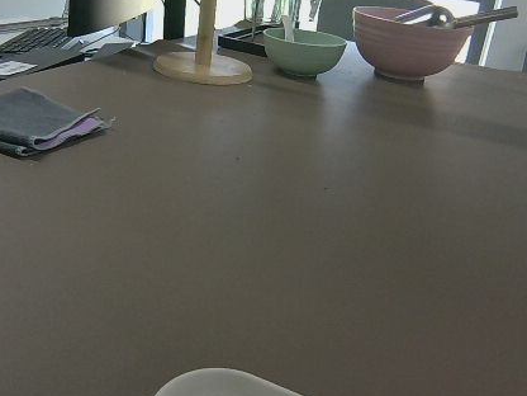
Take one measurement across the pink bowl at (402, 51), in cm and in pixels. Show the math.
Actual size ≈ 16.5 cm
Edges: (353, 32), (454, 58)
Size in pixels = √((454 − 353)² + (58 − 32)²) = 104 px
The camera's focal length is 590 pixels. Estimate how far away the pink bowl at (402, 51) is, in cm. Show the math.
Depth = focal length × actual size / size in pixels = 590 × 16.5 / 104 = 93.6 cm
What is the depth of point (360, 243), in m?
0.451
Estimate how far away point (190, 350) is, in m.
0.319
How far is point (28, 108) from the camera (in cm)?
61.9
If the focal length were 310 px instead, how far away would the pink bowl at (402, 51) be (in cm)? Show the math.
Depth = focal length × actual size / size in pixels = 310 × 16.5 / 104 = 49.2 cm
